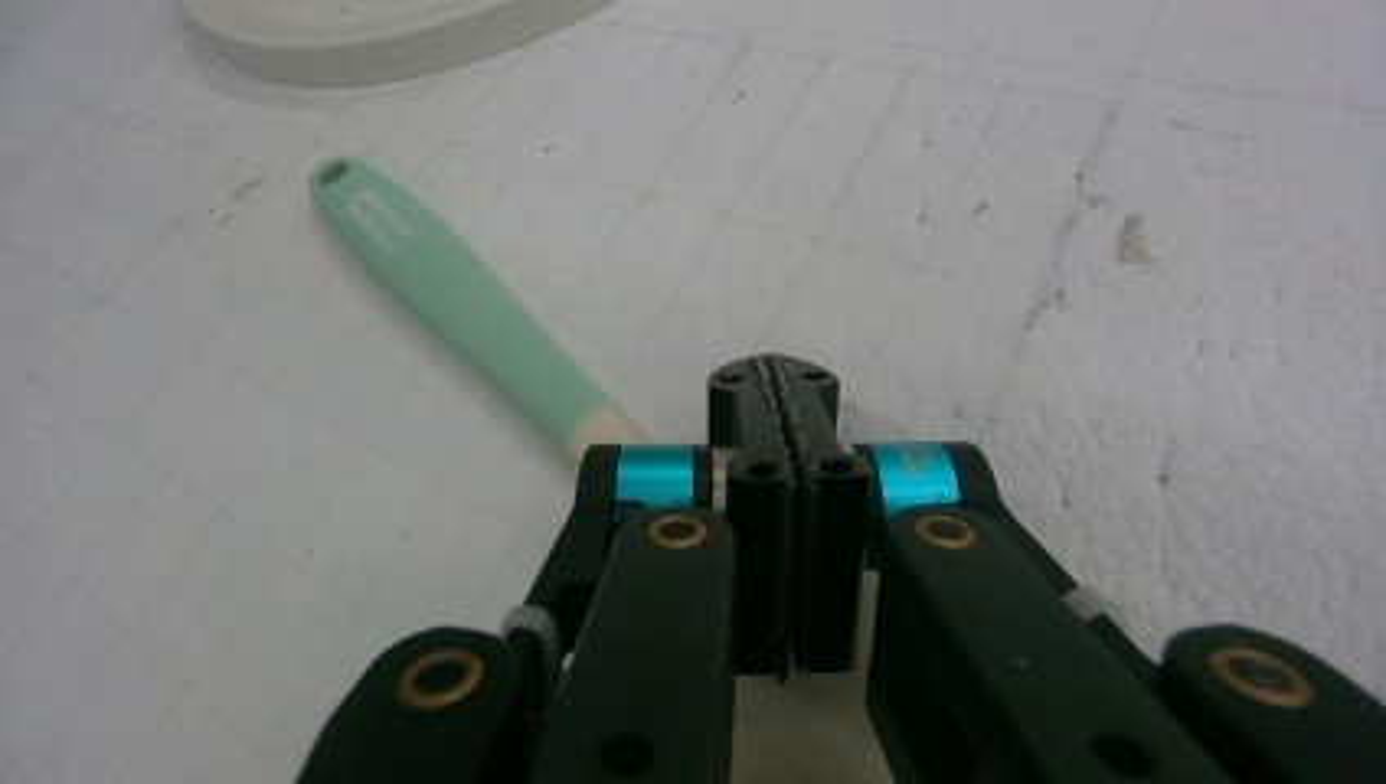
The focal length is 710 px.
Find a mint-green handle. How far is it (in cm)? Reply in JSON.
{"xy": [426, 266], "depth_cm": 15.1}
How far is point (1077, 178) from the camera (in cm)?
12.8
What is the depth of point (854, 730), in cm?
8.8
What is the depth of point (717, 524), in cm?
7.1
